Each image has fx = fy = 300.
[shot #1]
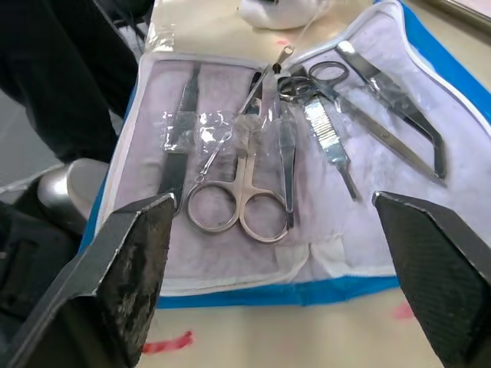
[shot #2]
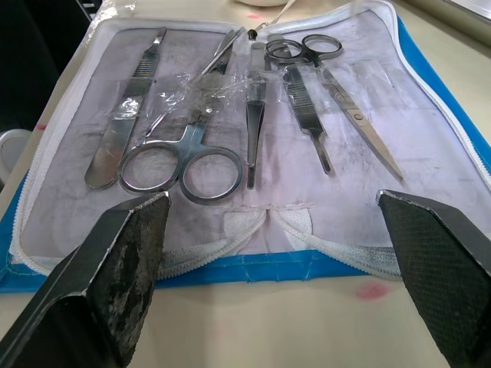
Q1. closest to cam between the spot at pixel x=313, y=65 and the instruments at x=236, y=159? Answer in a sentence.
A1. Between the instruments at x=236, y=159 and the spot at pixel x=313, y=65, the nearer to the camera turns out to be the instruments at x=236, y=159.

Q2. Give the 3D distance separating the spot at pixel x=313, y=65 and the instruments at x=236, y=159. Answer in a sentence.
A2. The actual distance between the spot at pixel x=313, y=65 and the instruments at x=236, y=159 is close to 7.4cm.

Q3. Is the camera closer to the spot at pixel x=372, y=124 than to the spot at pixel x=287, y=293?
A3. no

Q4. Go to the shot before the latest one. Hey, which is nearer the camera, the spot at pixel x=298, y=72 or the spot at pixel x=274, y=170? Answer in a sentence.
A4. Comparing how far the spot at pixel x=298, y=72 and the spot at pixel x=274, y=170 are from the camera, the nearer is the spot at pixel x=274, y=170.

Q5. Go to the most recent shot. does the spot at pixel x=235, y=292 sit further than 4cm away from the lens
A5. yes

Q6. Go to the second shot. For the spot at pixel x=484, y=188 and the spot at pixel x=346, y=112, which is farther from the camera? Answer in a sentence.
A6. Of the spot at pixel x=484, y=188 and the spot at pixel x=346, y=112, the one with the larger depth is the spot at pixel x=346, y=112.

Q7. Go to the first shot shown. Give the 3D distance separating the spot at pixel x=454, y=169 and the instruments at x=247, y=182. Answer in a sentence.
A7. The 3D distance between the spot at pixel x=454, y=169 and the instruments at x=247, y=182 comes to 8.5cm.

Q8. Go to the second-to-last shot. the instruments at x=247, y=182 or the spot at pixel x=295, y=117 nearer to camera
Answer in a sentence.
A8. Out of the instruments at x=247, y=182 and the spot at pixel x=295, y=117, closest to the camera is the instruments at x=247, y=182.

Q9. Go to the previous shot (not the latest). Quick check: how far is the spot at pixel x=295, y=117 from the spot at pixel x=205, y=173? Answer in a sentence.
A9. The spot at pixel x=205, y=173 lies at a distance from the spot at pixel x=295, y=117 of about 5.5cm.

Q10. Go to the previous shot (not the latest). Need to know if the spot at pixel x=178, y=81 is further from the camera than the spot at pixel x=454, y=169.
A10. yes

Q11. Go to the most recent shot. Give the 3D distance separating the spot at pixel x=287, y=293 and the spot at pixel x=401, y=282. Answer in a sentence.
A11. The segment joining the spot at pixel x=287, y=293 and the spot at pixel x=401, y=282 has a length of 3.1cm.

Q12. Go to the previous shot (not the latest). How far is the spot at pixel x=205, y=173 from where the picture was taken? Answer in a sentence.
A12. The spot at pixel x=205, y=173 lies at roughly 14.0cm from the camera.

